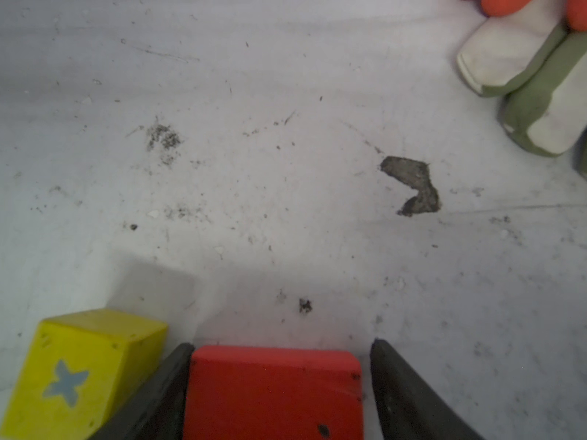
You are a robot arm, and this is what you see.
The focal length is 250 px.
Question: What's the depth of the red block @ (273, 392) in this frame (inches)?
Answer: About 3.3 in.

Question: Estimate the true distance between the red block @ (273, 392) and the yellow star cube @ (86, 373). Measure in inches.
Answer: About 2.2 in.

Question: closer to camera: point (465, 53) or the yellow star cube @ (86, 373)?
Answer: The yellow star cube @ (86, 373).

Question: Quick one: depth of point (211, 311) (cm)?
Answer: About 10.3 cm.

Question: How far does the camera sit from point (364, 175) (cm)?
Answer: About 12.0 cm.

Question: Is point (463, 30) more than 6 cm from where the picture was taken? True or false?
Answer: True.

